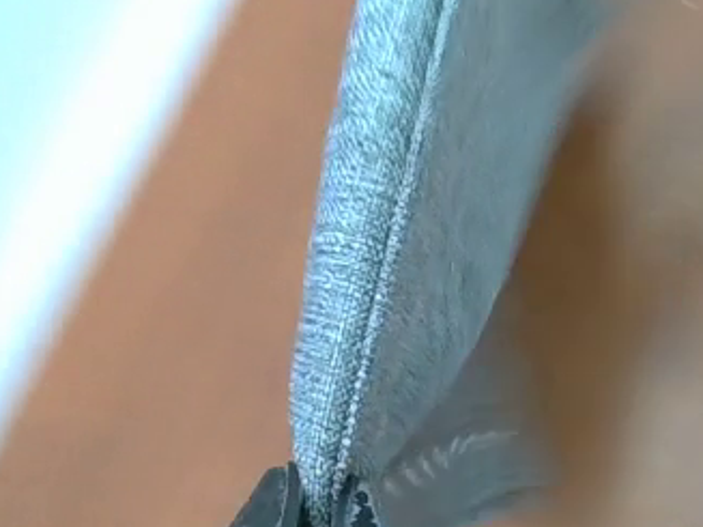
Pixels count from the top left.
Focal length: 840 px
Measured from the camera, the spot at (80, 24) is 48.7 centimetres away.
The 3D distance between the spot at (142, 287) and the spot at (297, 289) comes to 9.9 centimetres.
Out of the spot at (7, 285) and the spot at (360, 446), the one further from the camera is the spot at (7, 285).
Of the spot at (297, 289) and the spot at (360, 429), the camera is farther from the spot at (297, 289).
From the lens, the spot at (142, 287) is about 47.6 centimetres away.
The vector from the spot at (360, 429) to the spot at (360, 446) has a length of 0.3 centimetres.
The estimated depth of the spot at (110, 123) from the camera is 51.9 centimetres.
